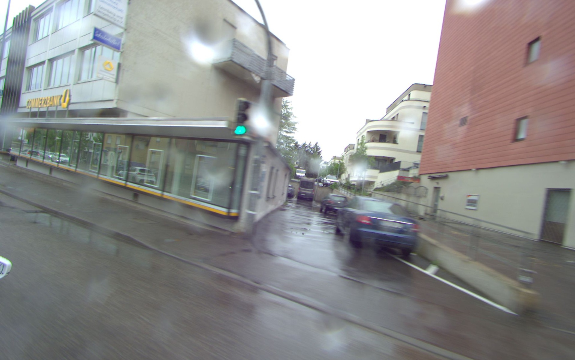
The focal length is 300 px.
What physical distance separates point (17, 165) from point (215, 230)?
884 inches

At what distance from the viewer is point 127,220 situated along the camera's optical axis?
27.1 feet

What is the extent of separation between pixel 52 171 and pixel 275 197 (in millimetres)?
13128

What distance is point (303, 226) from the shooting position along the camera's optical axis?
37.0 ft

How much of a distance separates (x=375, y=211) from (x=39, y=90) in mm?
22801

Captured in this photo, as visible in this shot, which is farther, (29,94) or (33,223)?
(29,94)

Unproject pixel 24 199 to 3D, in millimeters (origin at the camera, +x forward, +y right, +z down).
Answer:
(9710, -8673, 345)

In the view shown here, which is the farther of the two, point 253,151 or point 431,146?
point 431,146

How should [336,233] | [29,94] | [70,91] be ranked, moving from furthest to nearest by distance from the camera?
1. [29,94]
2. [70,91]
3. [336,233]

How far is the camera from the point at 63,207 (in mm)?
8949

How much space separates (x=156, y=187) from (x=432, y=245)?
10.1 meters

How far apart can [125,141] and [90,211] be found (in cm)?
487

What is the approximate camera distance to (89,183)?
13957mm

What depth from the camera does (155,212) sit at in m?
9.90

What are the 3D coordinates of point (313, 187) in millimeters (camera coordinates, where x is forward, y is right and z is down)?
(36251, 3027, -44)

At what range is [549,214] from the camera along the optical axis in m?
12.4

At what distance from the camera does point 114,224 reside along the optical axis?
733 cm

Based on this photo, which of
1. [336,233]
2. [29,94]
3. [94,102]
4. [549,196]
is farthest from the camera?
[29,94]

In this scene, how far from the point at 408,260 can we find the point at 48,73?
2265 cm

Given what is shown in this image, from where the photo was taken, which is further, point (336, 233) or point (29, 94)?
point (29, 94)

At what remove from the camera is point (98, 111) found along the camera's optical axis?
1344cm

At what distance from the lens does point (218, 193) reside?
31.9 feet

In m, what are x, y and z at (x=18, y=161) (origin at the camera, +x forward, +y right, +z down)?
(21.55, -19.75, -1.89)
